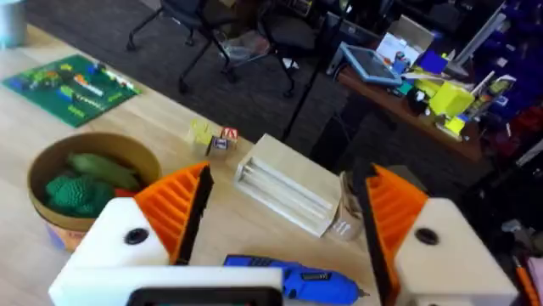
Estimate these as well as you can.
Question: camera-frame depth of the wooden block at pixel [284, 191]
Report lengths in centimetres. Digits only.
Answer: 55.5

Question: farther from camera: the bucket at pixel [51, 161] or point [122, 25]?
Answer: point [122, 25]

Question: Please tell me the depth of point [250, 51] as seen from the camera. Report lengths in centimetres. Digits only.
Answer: 229.1

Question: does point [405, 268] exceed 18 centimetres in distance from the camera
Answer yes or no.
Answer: No

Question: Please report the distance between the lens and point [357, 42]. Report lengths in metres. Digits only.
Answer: 1.430

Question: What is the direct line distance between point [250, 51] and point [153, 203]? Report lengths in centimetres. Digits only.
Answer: 228.1

